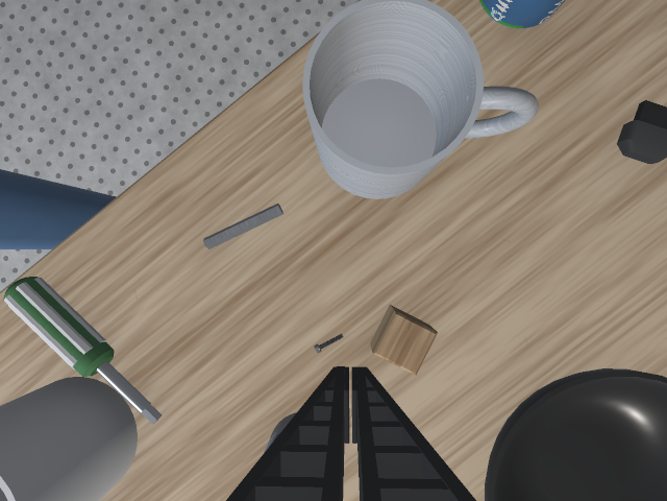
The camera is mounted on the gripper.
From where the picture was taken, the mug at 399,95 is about 24.4 centimetres away.
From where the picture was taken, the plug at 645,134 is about 23.1 centimetres away.
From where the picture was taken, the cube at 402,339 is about 22.1 centimetres away.
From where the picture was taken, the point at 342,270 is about 24.9 centimetres away.
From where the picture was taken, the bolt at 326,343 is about 24.6 centimetres away.
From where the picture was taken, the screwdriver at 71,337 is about 23.3 centimetres away.
